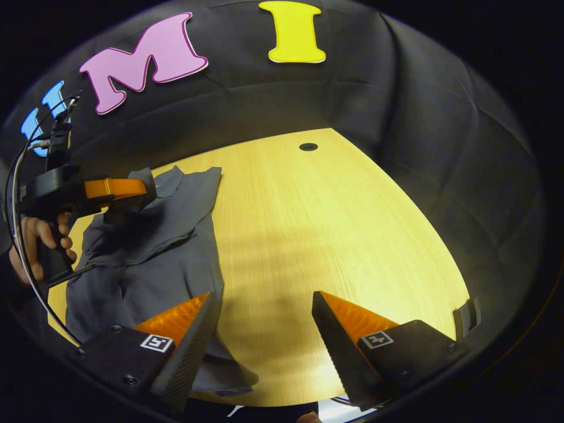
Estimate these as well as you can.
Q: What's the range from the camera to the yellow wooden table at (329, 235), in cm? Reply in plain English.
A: The distance from the camera to the yellow wooden table at (329, 235) is 29.5cm.
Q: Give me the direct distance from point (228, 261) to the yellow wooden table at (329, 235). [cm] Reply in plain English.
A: Measured in 3D, the distance from point (228, 261) to the yellow wooden table at (329, 235) is 16.8cm.
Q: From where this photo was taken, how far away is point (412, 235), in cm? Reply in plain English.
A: Looking through the camera, point (412, 235) is about 26.8cm away.
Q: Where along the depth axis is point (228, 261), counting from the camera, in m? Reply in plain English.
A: The distance from the camera to point (228, 261) is 0.282m.
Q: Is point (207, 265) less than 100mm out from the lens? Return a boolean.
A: False
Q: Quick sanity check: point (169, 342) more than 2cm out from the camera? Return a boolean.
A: True
